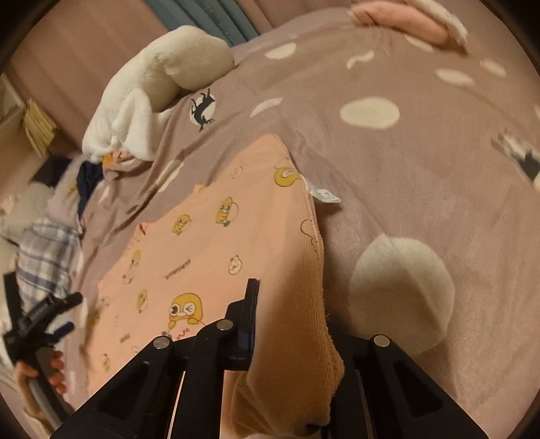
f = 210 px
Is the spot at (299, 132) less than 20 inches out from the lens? yes
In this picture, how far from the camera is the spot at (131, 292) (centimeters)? 18.8 centimeters, roughly.
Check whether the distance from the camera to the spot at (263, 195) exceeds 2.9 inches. yes
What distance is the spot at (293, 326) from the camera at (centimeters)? Roughly 7.6 centimeters from the viewpoint.
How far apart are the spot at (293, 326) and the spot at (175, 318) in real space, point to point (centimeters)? 10.3 centimeters or so.
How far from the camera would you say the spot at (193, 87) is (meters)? Its depth is about 0.365 meters.
